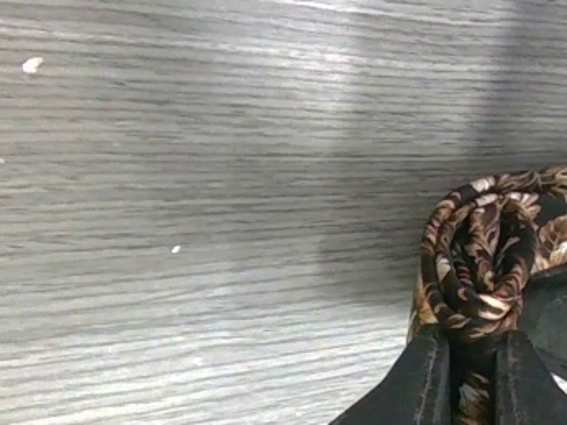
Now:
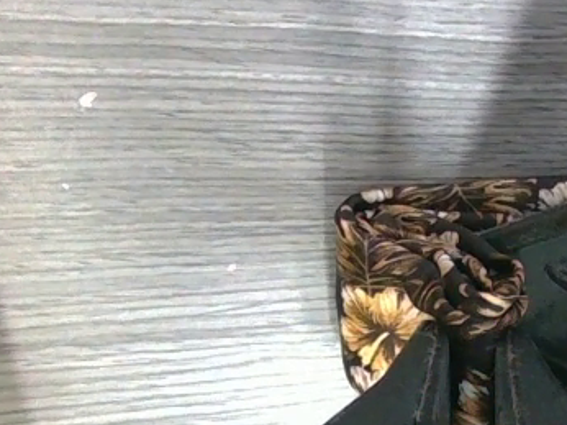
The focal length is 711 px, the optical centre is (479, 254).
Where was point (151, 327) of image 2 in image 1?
[86, 318]
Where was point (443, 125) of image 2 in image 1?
[389, 103]
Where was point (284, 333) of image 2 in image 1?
[227, 319]
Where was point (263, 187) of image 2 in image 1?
[213, 164]
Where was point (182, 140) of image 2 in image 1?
[132, 112]
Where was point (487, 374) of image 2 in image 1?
moved
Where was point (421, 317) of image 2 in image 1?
moved
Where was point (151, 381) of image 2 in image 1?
[82, 379]
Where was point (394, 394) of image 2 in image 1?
on the gripper
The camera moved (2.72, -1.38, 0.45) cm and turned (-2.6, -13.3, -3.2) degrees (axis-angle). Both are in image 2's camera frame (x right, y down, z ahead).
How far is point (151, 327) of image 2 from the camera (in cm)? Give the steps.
Same point in image 1: (86, 318)
Lens distortion: small
Without the rotation = (86, 318) rotated by (2.6, 13.3, 3.2) degrees = (279, 265)
Disparity in x = 279 - 151 = 128 px
Pixels from centre = 279 - 479 = -200 px
Depth = (focal length * move right - pixels from centre * move ahead) / disparity = (711 * 2.72 - (-200) * 0.45) / 128 = (1933.92 - (-90)) / 128 = 2023.92 / 128 = 15.8 cm
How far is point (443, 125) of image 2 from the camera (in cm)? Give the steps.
Same point in image 1: (389, 103)
Lens distortion: small
Without the rotation = (389, 103) rotated by (2.6, 13.3, 3.2) degrees = (564, 69)
Disparity in x = 564 - 443 = 121 px
Pixels from centre = 564 - 479 = 85 px
Depth = (focal length * move right - pixels from centre * move ahead) / disparity = (711 * 2.72 - 85 * 0.45) / 121 = (1933.92 - 38.25) / 121 = 1895.67 / 121 = 15.7 cm
